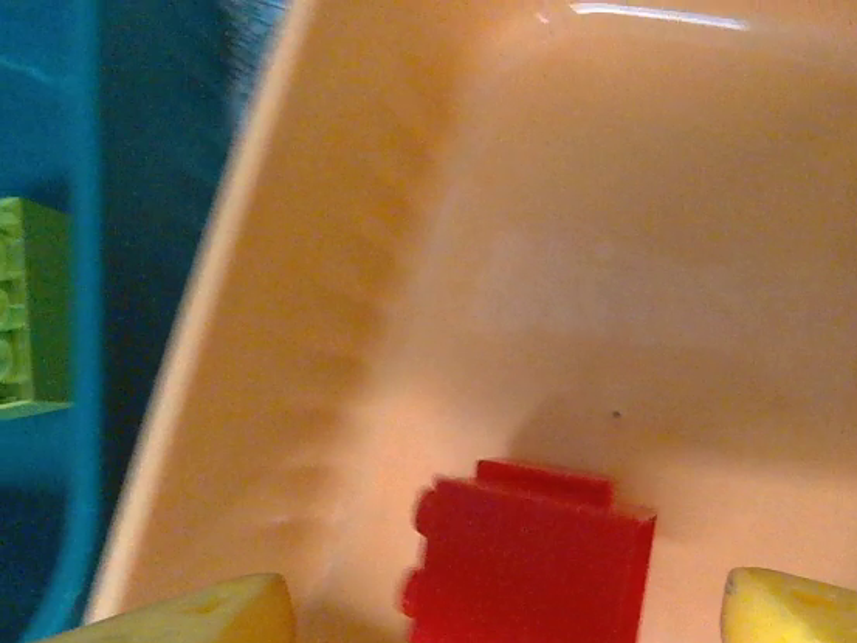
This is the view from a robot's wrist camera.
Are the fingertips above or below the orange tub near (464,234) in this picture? Below
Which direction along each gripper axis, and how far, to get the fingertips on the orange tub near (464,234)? Left: 1.1 cm / up: 3.4 cm / forward: 10.2 cm
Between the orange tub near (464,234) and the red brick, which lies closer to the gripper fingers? The red brick
